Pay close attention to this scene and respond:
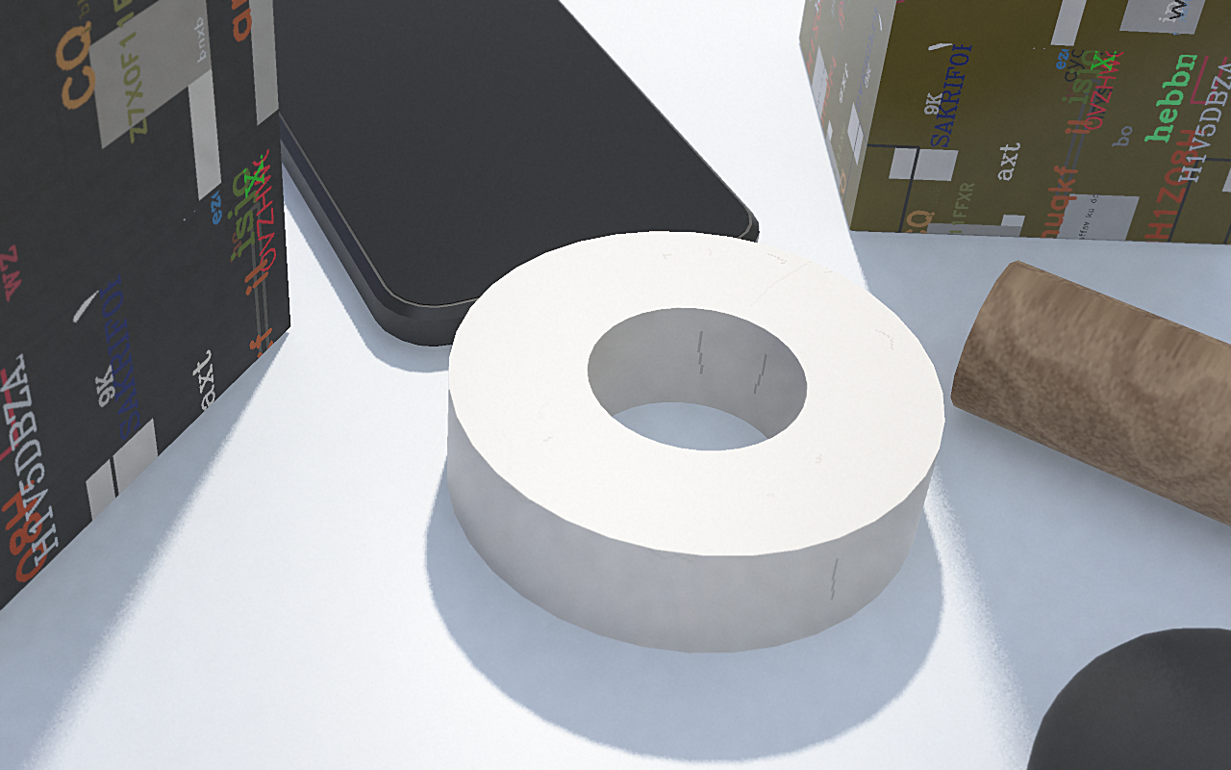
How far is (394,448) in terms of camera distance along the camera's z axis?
0.842ft

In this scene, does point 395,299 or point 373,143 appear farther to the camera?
point 373,143

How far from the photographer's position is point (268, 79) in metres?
0.244

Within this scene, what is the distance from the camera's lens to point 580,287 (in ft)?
0.851

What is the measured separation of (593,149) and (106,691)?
0.137m

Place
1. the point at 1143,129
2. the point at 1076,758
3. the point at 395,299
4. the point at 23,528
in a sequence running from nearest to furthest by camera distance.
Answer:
the point at 1076,758
the point at 23,528
the point at 395,299
the point at 1143,129

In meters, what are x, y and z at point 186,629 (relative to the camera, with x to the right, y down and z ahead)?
(-0.057, 0.033, 0.227)

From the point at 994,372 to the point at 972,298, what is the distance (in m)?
0.043

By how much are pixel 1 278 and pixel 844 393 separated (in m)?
0.115

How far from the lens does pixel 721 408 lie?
0.882 feet

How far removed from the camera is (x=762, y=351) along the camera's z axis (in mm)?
258

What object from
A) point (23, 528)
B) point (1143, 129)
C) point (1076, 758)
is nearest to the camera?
point (1076, 758)

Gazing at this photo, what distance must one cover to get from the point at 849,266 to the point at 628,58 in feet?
0.258

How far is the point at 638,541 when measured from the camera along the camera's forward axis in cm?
21.9

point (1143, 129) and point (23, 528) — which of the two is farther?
point (1143, 129)

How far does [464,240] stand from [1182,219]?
13.2 cm

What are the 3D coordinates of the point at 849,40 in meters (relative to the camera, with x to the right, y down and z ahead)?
(0.043, -0.063, 0.313)

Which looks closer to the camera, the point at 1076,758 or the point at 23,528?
the point at 1076,758

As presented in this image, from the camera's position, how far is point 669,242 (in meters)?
0.270

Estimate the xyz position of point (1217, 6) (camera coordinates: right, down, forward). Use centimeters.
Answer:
(10.0, -6.3, 28.3)

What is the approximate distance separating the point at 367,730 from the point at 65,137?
82 mm

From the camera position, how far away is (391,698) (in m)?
0.221

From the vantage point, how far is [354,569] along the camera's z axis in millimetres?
237
